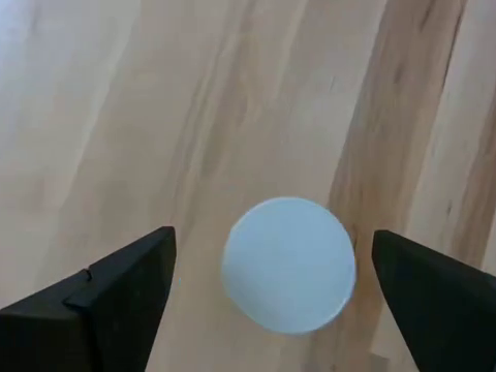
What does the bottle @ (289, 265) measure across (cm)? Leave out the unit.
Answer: 4.5
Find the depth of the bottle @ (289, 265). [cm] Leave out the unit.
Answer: 11.2
